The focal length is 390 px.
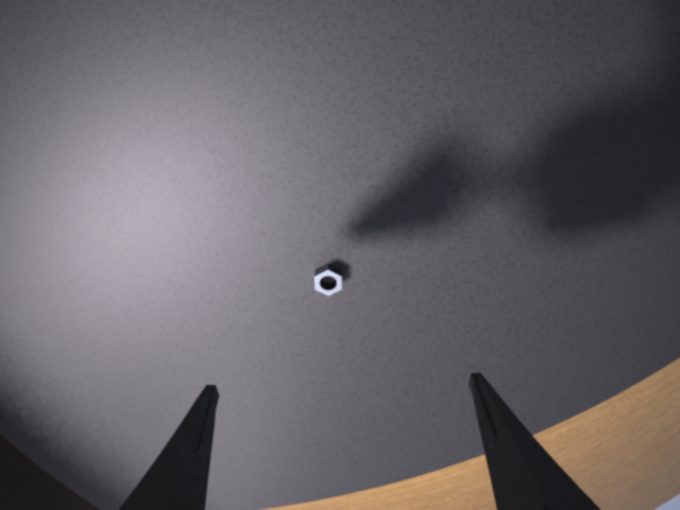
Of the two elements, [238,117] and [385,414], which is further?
[385,414]

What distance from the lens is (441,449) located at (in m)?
0.28

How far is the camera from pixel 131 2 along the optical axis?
124 mm

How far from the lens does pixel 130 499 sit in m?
0.07

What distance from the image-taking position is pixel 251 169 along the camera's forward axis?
0.538 feet

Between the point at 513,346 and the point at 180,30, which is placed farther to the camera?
the point at 513,346

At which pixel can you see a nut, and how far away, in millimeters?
(327, 286), 191 millimeters

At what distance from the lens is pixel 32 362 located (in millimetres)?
230

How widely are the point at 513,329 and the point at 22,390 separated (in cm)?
39.3

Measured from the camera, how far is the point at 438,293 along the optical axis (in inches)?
7.81

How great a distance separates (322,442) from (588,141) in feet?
0.85

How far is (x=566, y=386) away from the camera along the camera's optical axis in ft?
0.80

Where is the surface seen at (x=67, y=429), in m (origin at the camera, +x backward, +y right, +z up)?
(-0.274, -0.253, -0.162)

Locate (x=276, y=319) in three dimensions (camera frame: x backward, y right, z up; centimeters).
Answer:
(-20.5, -3.4, -3.4)

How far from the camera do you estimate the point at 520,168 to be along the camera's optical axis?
0.540 feet

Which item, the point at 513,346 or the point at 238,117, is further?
the point at 513,346

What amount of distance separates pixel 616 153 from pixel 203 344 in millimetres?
250

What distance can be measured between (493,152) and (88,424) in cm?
36.0
